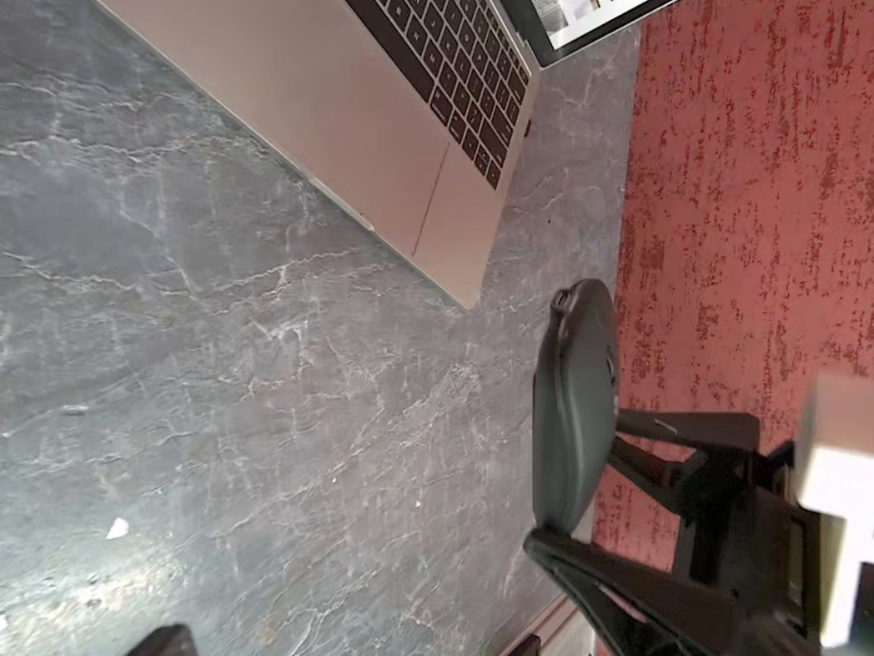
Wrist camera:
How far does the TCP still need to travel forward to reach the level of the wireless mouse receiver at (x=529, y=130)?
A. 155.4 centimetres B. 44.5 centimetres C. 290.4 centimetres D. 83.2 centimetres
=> B.
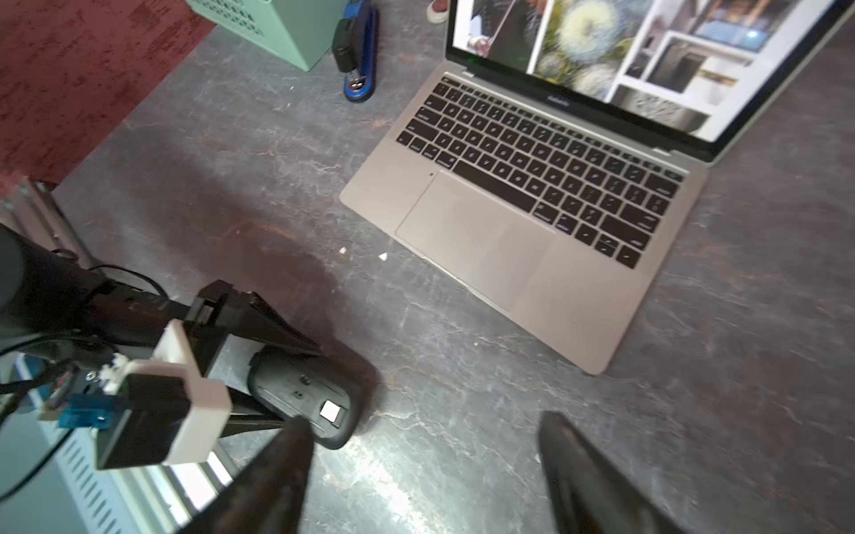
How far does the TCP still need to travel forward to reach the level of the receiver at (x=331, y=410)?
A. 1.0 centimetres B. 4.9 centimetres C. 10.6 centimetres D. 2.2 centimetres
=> C.
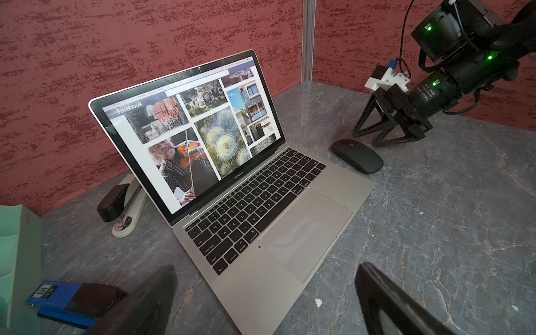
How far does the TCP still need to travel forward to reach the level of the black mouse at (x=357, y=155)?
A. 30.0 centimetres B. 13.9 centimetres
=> A.
